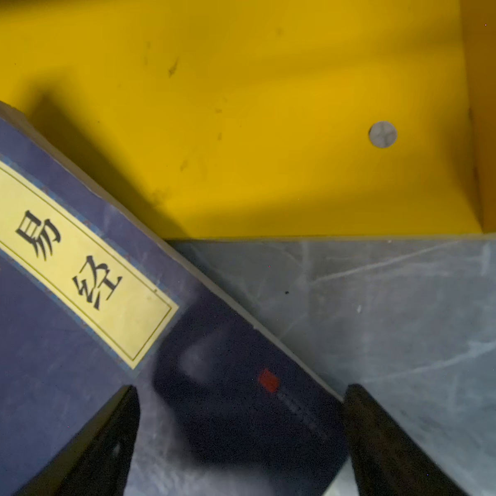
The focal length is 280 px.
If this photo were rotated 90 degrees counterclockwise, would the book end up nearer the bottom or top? bottom
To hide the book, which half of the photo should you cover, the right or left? left
